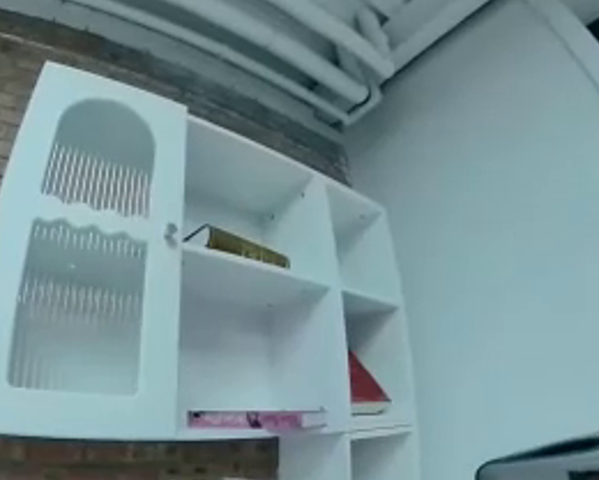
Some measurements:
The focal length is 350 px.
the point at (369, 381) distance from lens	91.3 cm.
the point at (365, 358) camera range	101.2 cm.
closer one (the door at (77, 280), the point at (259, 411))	The door at (77, 280).
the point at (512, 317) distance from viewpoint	108.7 cm.
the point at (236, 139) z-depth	81.4 cm.
